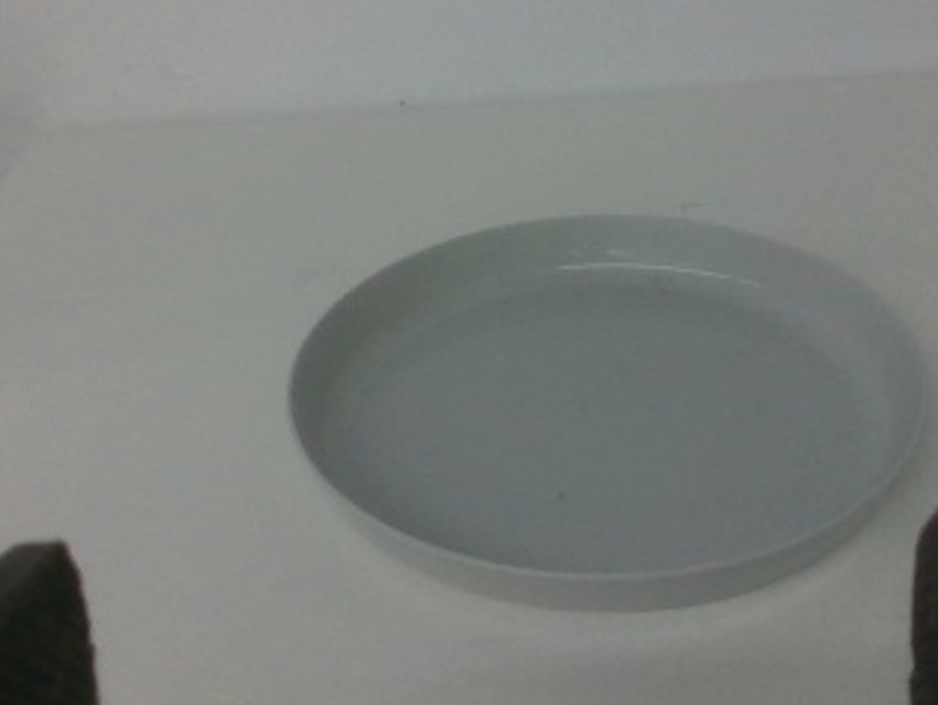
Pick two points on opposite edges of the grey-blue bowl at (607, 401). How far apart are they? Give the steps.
Actual span: about 18.0 cm
Edge pixels: (291, 412), (924, 412)
Apparent span = 924 - 291 = 633 px
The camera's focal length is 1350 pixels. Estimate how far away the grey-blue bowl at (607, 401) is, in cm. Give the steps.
Distance = focal length * actual span / apparent span = 1350 * 18.0 / 633 = 38.4 cm
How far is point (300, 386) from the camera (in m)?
0.40
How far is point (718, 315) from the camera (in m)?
0.45
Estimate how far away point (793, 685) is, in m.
0.31
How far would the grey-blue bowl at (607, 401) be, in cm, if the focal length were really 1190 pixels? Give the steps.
Distance = focal length * actual span / apparent span = 1190 * 18.0 / 633 = 33.8 cm
